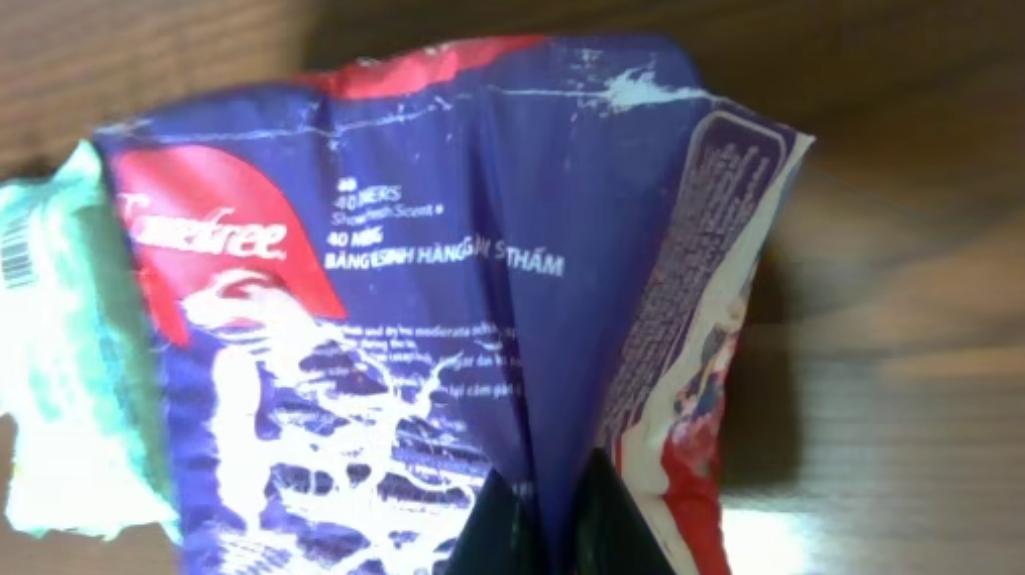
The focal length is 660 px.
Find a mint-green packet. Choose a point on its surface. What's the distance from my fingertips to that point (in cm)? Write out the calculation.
Where the fingertips would meet: at (537, 508), depth ≈ 9.5 cm
Mint-green packet: at (23, 257), depth ≈ 19.0 cm
Ahead = object depth - fingertip depth = 19.0 - 9.5 = 9.5 cm
Right of the fingertips ≈ -15.1 cm
Down from the fingertips ≈ -3.8 cm
Total distance = sqrt(ahead^2 + right^2 + down^2) = sqrt(9.5^2 + (-15.1)^2 + (-3.8)^2) = 18.2 cm
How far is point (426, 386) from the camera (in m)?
0.103
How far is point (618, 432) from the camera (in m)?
0.093
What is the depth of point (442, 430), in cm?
10.4
